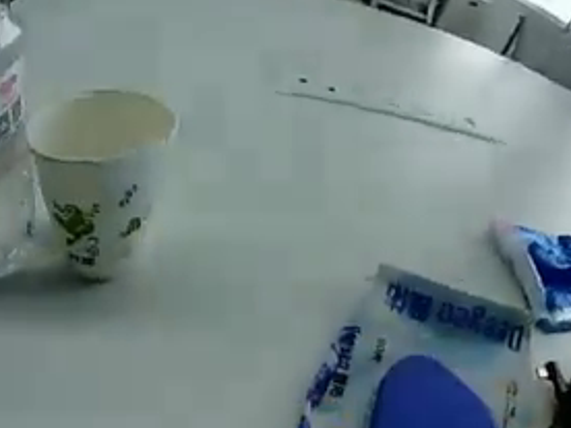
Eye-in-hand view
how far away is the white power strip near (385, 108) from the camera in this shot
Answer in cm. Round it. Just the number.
47
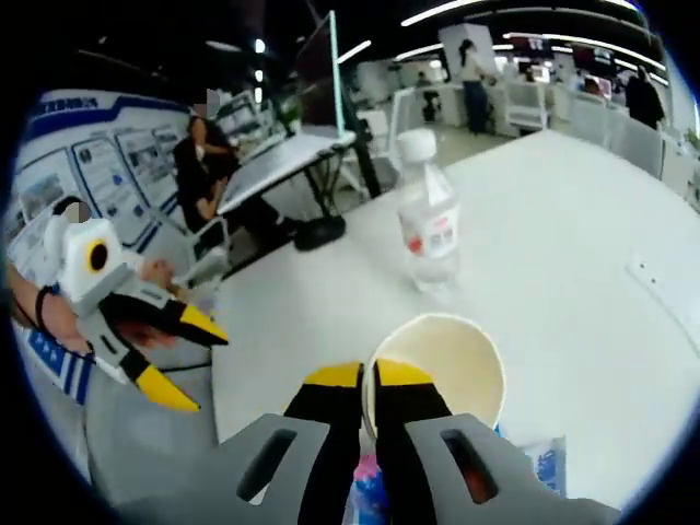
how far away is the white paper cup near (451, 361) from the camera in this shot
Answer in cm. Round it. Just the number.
11
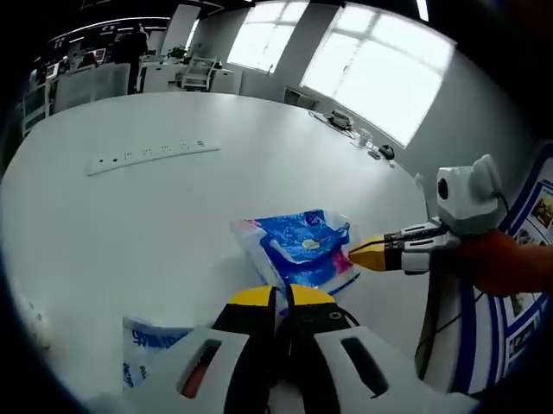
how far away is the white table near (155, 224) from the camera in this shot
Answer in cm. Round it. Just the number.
19
